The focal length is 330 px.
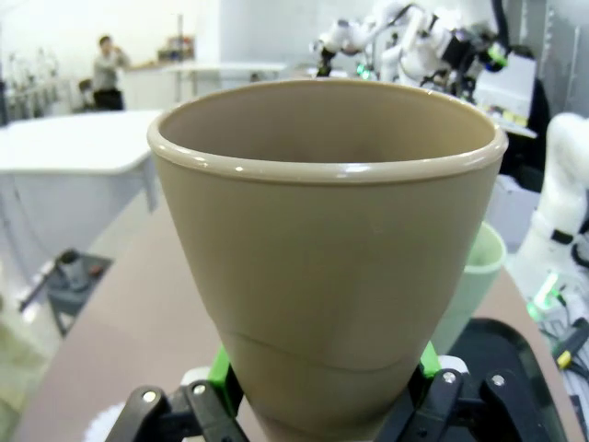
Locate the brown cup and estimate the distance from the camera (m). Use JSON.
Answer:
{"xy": [322, 250], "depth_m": 0.053}

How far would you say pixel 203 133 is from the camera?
90mm

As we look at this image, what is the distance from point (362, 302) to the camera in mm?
60

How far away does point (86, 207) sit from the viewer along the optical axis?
203.5cm

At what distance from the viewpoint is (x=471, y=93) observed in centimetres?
46.8

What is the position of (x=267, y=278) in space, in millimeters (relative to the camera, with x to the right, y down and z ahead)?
(-5, 9, 59)

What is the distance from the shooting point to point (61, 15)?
10.514 feet

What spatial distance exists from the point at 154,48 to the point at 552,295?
448.8cm

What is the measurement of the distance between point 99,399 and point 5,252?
176.4 cm

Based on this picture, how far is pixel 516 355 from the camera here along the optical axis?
0.321 meters

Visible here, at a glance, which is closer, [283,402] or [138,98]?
[283,402]

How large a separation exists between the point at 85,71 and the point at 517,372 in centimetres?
520.5

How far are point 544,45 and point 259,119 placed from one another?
446.9 centimetres

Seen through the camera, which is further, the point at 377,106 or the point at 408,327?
the point at 377,106

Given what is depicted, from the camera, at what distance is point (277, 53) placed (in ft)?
13.500

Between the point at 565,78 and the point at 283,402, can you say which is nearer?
the point at 283,402

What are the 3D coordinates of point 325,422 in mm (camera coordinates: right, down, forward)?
(10, 63, 95)

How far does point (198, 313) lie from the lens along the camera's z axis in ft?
1.217
